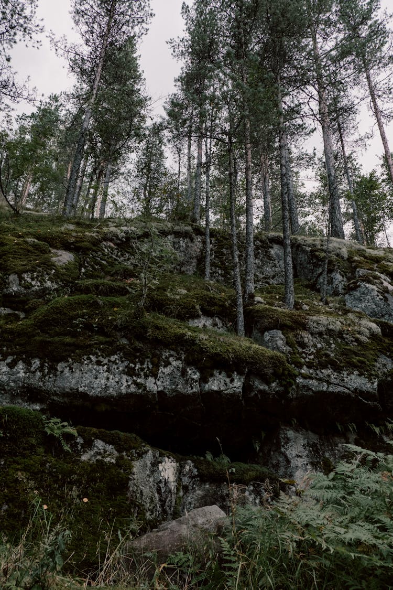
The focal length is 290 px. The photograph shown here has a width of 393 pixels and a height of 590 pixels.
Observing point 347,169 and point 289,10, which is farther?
point 347,169

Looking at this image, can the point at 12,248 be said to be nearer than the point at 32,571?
No

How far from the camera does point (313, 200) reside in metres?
21.8

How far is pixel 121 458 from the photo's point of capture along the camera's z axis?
429 centimetres

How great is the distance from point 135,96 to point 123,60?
253cm

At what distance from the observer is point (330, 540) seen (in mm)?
2066

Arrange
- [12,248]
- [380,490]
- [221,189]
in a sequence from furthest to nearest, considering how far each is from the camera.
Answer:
[221,189] → [12,248] → [380,490]

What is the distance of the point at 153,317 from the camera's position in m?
6.64

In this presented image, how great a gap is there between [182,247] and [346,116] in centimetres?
1297

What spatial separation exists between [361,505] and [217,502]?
3.08m

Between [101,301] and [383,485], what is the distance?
5720mm

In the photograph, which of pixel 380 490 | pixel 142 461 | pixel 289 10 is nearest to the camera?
pixel 380 490

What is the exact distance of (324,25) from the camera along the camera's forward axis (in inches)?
571

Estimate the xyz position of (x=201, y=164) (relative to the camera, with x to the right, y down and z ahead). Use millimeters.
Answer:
(226, -5905, 13055)

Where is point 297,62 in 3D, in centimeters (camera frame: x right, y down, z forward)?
(456, -1047, 1293)

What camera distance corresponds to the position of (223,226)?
18469mm

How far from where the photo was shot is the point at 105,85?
15.6 meters

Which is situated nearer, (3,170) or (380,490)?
(380,490)

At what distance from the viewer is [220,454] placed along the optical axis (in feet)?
19.0

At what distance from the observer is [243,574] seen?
7.04ft

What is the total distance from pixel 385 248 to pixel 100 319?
1478 centimetres

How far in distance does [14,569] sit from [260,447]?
17.0 feet

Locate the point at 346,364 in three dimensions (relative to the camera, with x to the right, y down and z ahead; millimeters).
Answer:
(3576, 1666, 6867)
